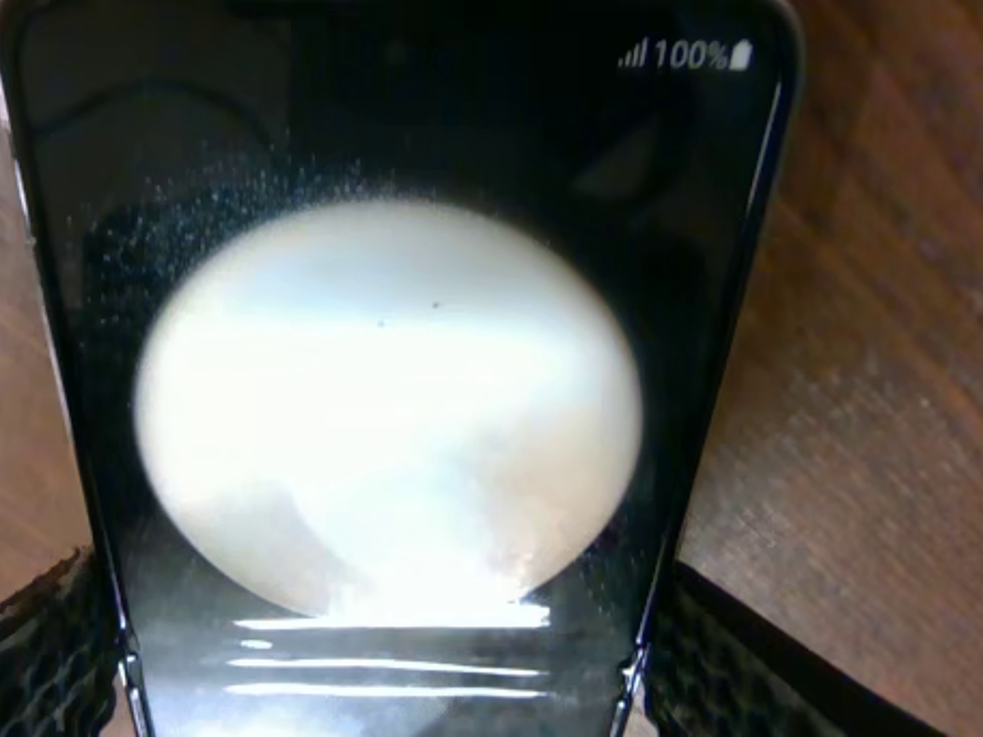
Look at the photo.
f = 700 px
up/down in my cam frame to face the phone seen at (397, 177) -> Up
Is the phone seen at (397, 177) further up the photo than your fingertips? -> Yes
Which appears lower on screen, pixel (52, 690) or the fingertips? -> Pixel (52, 690)
